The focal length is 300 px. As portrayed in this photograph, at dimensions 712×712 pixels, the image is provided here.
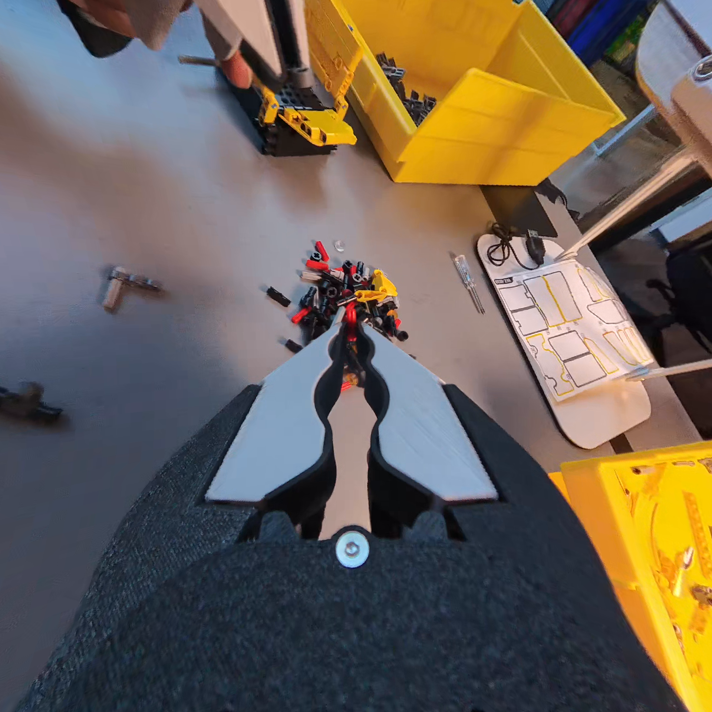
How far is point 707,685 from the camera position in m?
0.20

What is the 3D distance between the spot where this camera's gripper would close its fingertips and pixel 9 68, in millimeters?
264

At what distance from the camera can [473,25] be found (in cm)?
37.3

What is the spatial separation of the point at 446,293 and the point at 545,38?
0.39 m

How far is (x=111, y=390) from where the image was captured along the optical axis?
14.1 centimetres

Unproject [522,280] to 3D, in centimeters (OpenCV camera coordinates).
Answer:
(16.8, -7.6, 30.1)

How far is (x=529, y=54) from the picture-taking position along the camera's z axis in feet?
1.27

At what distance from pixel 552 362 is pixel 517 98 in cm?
22.2

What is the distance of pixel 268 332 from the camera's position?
0.18m

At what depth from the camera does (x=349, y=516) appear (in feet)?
0.53

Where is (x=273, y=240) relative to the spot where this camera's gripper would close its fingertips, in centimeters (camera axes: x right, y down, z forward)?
(-5.8, -6.7, 5.8)

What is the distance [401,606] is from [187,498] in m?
0.05

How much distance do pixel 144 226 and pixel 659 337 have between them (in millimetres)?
2239

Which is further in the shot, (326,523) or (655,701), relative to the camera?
(326,523)

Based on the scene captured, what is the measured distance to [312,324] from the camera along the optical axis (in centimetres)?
19.0

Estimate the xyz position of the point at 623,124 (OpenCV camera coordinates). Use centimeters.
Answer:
(313.0, -270.5, 349.5)

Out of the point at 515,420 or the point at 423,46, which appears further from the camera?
the point at 423,46

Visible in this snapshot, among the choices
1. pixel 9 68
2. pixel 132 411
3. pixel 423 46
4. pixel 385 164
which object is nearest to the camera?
pixel 132 411

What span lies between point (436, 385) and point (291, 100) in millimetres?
268

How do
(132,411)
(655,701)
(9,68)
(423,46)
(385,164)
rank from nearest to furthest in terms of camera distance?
(655,701), (132,411), (9,68), (385,164), (423,46)

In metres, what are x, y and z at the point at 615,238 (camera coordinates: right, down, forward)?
(1.364, -0.618, 1.573)

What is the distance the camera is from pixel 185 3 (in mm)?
147

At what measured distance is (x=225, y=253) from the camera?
0.19 meters

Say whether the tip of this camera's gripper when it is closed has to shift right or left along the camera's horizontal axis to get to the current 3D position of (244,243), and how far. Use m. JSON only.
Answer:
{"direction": "left", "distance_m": 0.075}

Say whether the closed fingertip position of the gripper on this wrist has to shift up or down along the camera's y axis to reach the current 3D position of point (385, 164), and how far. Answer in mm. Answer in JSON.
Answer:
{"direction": "up", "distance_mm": 172}

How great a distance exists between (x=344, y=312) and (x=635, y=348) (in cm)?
31.4

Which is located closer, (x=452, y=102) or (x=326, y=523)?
(x=326, y=523)
